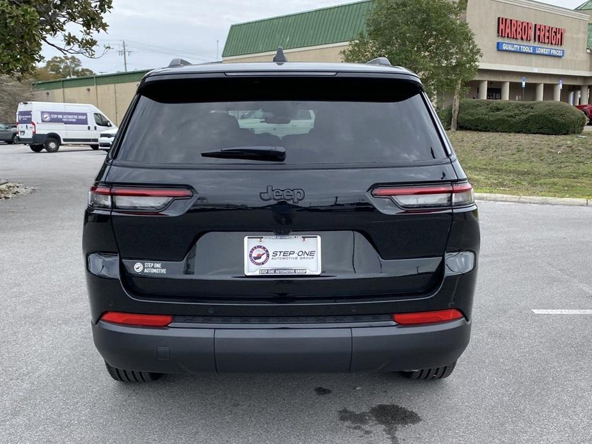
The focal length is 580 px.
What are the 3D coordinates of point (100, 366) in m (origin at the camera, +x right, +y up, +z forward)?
(-1.29, -0.95, 3.83)

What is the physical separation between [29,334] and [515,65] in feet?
145

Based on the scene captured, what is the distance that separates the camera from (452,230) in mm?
2731

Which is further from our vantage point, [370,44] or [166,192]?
[370,44]

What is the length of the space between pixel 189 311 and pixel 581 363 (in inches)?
111

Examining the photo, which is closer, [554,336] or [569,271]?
[554,336]

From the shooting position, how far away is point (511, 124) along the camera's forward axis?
28.6 metres

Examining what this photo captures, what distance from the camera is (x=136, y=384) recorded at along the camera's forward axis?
3580 mm

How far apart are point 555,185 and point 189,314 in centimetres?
1298

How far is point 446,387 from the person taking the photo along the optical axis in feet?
11.8

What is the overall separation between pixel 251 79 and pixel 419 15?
22.3 m

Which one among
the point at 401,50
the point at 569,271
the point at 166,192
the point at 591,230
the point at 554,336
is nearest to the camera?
the point at 166,192

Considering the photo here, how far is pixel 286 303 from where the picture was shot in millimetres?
2660

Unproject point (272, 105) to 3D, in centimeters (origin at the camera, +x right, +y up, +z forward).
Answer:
(-12, 57, 286)

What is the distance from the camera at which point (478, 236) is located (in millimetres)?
2846

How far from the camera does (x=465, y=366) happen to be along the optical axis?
12.7 feet

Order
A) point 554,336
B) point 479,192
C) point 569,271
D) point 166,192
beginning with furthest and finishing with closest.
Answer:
point 479,192, point 569,271, point 554,336, point 166,192

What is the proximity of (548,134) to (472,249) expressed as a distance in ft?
89.2

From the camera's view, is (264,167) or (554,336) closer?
(264,167)

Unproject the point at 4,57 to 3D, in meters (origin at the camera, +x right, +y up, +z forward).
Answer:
(-4.83, 2.73, 9.64)

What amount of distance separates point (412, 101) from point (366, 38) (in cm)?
2303

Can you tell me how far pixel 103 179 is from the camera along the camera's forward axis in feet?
8.92

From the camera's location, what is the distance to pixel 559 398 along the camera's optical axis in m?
3.44
